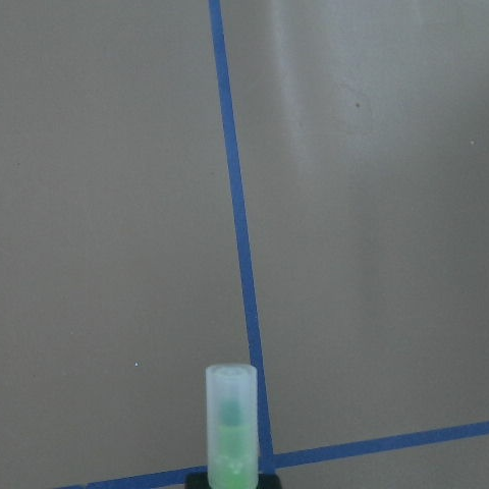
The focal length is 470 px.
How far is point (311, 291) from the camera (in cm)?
38.5
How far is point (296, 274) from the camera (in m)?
0.386
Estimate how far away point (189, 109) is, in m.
0.396
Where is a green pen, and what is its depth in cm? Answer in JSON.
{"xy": [232, 432], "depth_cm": 13.8}
